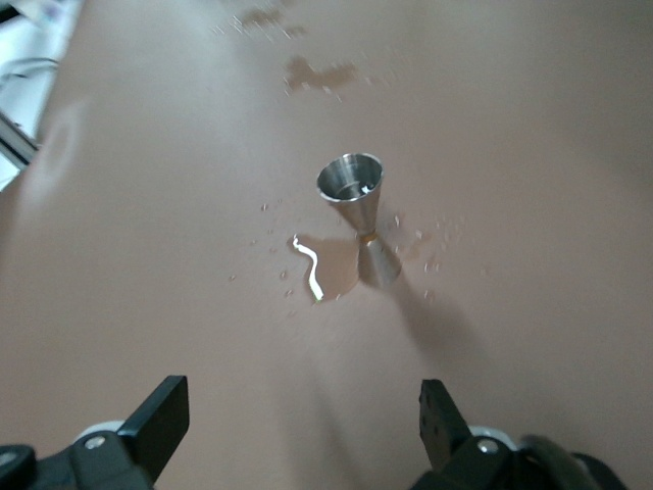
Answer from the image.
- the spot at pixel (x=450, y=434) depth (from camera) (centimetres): 11
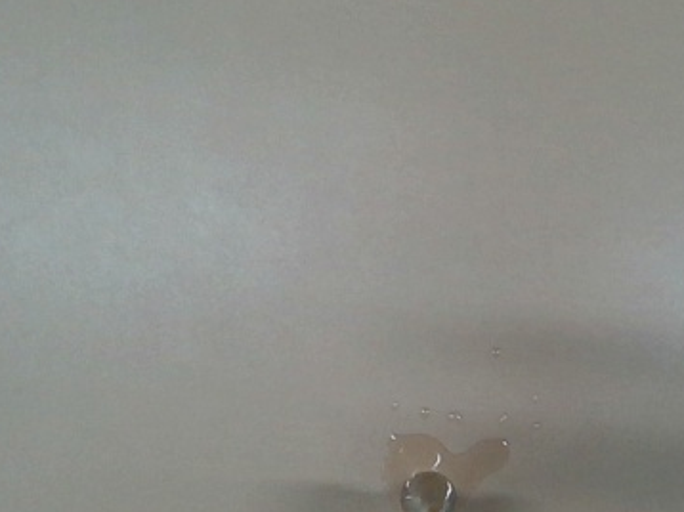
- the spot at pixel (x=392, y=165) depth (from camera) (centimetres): 55
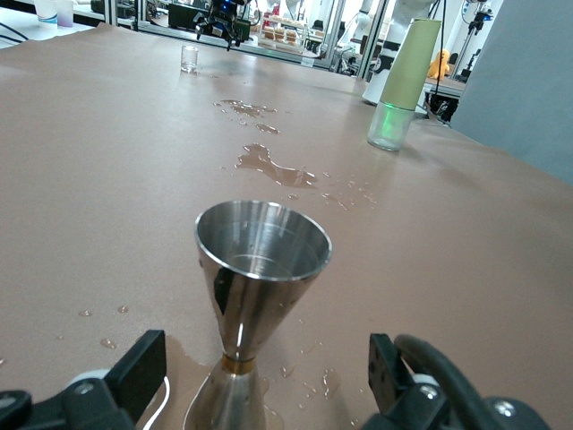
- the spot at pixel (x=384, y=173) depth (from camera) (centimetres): 57
